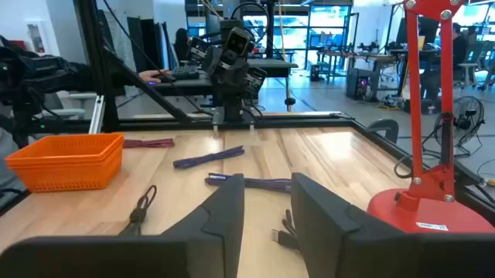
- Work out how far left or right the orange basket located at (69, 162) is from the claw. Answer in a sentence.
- The left/right gap between the gripper fingers and the orange basket located at (69, 162) measures 0.300 m left.
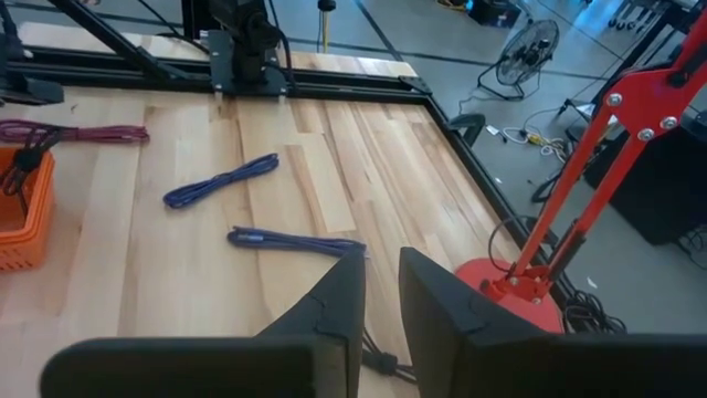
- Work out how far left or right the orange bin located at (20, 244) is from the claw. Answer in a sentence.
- The left/right gap between the gripper fingers and the orange bin located at (20, 244) measures 0.301 m left.
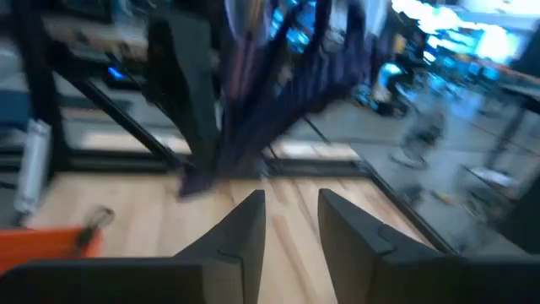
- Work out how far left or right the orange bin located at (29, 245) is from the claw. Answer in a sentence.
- The left/right gap between the gripper fingers and the orange bin located at (29, 245) measures 0.302 m left.
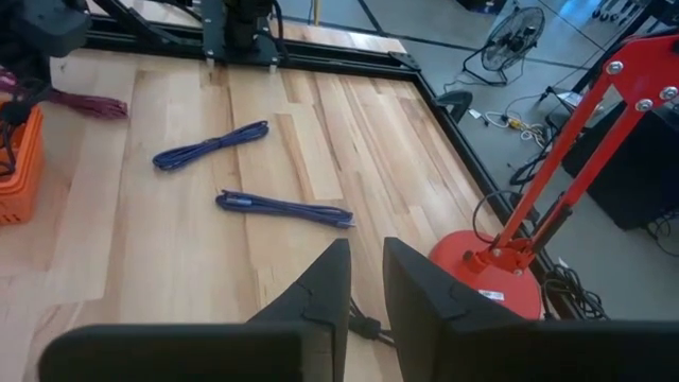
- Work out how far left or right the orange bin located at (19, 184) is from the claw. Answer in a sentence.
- The left/right gap between the gripper fingers and the orange bin located at (19, 184) measures 0.286 m left.
